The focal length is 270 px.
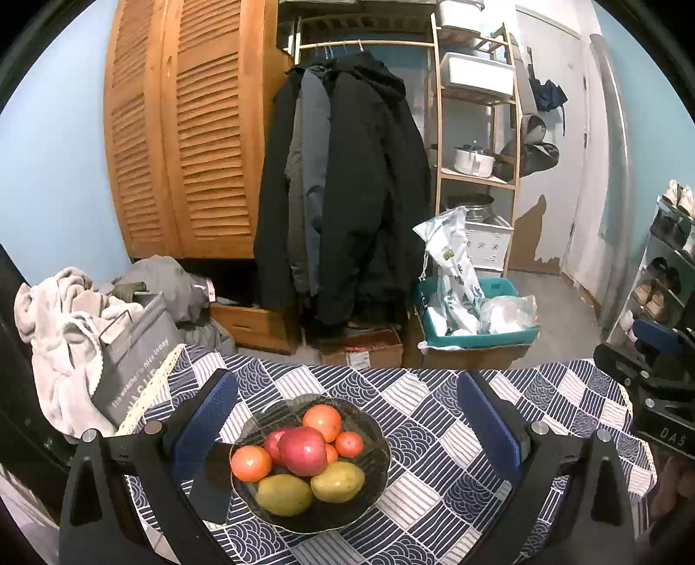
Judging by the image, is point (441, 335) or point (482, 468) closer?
point (482, 468)

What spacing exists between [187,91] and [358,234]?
70.3 cm

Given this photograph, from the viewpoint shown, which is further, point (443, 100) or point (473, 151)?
point (443, 100)

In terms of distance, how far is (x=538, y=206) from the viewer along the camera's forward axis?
1.392 meters

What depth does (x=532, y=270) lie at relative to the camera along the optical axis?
1640mm

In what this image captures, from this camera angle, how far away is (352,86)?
0.515 metres

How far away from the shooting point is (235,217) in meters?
0.752

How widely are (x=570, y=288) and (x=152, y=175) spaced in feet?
8.070

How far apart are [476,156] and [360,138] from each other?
1.435ft

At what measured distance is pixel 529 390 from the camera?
0.439 meters

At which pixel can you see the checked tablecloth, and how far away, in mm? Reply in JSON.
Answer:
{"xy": [435, 435], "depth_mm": 371}

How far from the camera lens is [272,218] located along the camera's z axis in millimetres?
667

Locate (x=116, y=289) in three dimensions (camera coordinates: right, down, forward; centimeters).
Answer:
(-67.2, -1.0, 56.5)

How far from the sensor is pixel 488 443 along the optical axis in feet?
0.238

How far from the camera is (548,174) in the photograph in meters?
1.253

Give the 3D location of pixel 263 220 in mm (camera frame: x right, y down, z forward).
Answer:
(-224, -198, 680)

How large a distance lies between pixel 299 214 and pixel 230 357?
377 mm

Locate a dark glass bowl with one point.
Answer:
(374, 478)

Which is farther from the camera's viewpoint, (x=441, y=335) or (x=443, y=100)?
(x=443, y=100)
